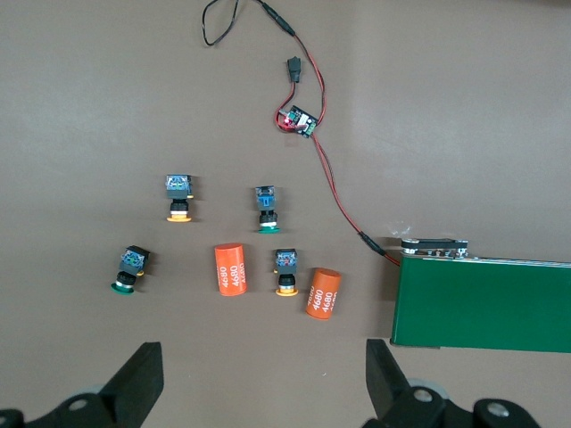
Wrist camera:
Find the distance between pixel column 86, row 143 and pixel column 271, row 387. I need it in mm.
It comes to 546 millimetres.
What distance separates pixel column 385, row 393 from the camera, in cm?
Roughly 11.9 centimetres.
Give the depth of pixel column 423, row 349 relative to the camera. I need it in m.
I'd say 0.648 metres.
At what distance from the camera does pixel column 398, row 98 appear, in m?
Looks like 0.580 metres.
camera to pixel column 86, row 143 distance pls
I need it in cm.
Approximately 57.4 centimetres.
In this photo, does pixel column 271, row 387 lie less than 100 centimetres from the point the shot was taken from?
yes
